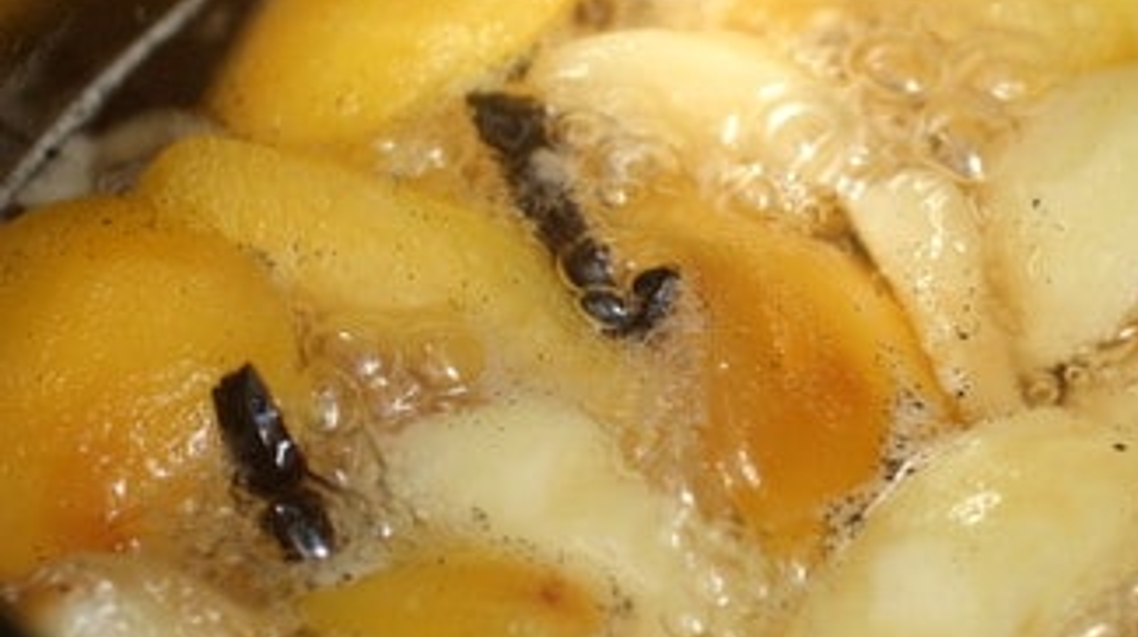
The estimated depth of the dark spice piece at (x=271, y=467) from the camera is 13.1 inches.
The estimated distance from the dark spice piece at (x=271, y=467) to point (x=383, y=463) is 0.4 inches.
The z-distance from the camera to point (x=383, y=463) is 13.2 inches.
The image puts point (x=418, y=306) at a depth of 13.6 inches.
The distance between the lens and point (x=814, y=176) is 14.3 inches.
